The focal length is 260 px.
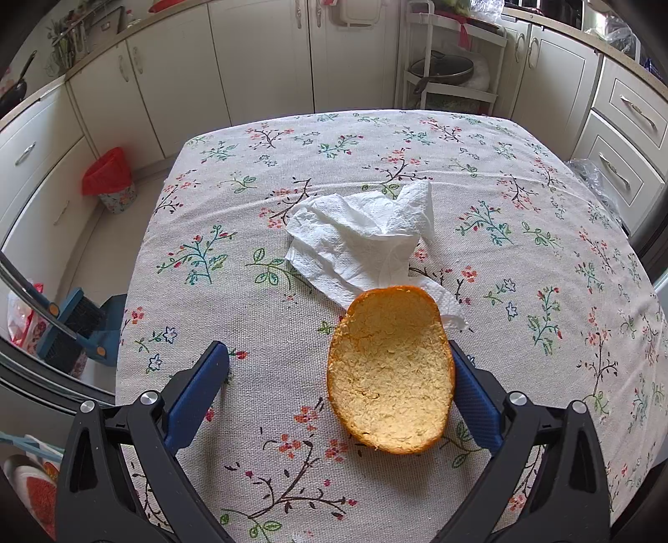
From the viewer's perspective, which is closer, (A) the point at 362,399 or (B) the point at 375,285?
(A) the point at 362,399

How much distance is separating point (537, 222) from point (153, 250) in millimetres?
302

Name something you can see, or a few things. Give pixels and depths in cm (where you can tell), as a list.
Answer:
- floral tablecloth (251, 251): 15.0 cm
- red liner (110, 180)
- crumpled white paper towel (363, 238): 13.2 cm

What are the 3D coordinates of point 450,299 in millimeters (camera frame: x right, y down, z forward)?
(58, 14, 116)

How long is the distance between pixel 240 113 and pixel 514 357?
3.917ft

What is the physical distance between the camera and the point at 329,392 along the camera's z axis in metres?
0.089

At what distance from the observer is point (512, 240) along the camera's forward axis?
152mm

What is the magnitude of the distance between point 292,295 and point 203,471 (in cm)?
10.2

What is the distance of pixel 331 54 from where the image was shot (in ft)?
2.493

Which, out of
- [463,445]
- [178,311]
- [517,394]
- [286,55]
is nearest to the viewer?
[517,394]

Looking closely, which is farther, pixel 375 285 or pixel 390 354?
pixel 375 285

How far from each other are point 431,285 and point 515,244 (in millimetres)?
92

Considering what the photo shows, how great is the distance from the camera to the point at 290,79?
82.7 cm

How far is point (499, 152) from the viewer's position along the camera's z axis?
0.740 ft

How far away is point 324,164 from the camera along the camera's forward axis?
0.200 m

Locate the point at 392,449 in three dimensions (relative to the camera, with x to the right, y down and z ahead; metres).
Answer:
(0.021, 0.063, 0.073)

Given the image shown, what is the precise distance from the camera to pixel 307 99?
918 mm

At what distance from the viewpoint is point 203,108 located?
2.757 ft
